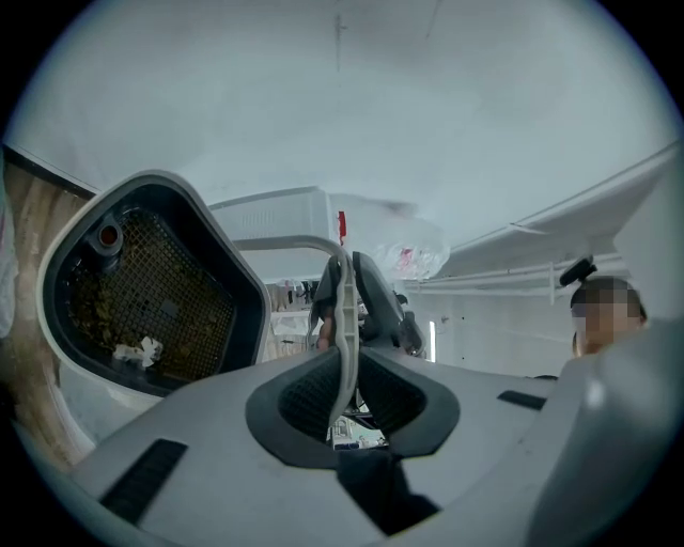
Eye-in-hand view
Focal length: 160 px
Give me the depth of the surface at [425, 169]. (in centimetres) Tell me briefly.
The surface at [425, 169] is at a depth of 40.1cm.

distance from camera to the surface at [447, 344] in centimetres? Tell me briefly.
The surface at [447, 344] appears at a camera distance of 327.2cm.

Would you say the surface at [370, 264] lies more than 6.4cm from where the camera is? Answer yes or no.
yes

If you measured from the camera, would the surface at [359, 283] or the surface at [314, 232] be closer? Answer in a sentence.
Between the surface at [359, 283] and the surface at [314, 232], the lens is nearest to the surface at [359, 283].

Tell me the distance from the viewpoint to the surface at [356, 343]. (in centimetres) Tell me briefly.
The depth of the surface at [356, 343] is 10.7cm.

